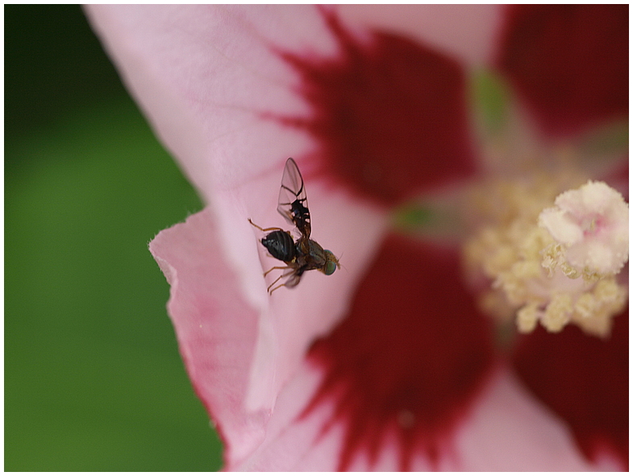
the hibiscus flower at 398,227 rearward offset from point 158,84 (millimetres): 22
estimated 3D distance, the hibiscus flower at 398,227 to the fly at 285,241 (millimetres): 19
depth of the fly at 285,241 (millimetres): 70
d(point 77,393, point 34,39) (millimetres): 31
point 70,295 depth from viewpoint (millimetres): 100
